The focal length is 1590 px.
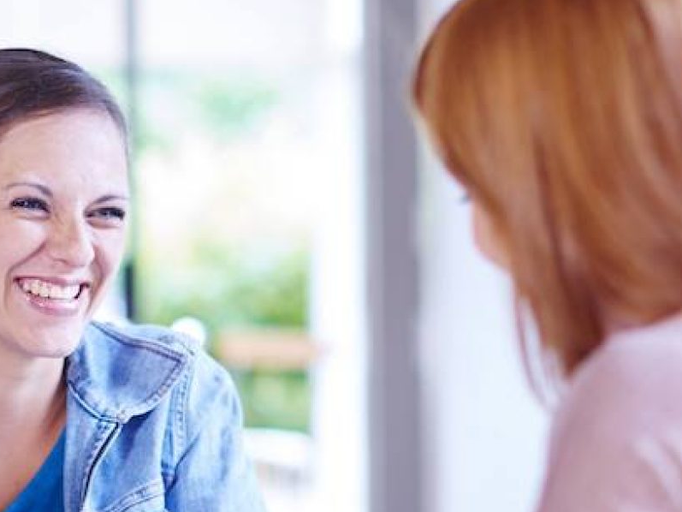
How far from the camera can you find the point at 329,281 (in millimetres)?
5603

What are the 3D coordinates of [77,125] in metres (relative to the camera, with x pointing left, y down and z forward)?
(0.27, -0.14, 1.62)

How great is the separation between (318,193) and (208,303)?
1.75ft

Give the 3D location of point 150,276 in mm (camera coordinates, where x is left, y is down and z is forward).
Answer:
(587, 64, 4900)

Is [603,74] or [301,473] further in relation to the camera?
[301,473]

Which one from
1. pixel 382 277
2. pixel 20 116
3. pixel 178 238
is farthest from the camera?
pixel 178 238

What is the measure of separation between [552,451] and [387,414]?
3.52 meters

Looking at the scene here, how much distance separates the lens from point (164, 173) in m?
5.05

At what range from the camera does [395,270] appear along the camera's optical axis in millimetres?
4296

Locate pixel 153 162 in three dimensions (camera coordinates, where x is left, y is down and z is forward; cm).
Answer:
(57, -29, 489)

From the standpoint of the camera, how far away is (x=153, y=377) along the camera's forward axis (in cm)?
160

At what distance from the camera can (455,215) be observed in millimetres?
4099

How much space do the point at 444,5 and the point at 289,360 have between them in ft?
6.66

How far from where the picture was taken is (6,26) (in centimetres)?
474

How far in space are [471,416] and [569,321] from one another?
10.4 ft

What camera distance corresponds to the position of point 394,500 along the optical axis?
4303 millimetres

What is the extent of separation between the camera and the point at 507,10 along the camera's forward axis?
87 cm

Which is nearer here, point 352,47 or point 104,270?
point 104,270

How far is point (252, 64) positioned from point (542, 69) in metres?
4.37

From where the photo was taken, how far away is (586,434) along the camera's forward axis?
0.77 metres

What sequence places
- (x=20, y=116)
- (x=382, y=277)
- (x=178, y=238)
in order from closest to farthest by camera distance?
(x=20, y=116) → (x=382, y=277) → (x=178, y=238)

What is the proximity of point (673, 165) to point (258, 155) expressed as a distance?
4.56 m

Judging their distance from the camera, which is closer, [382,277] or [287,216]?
[382,277]
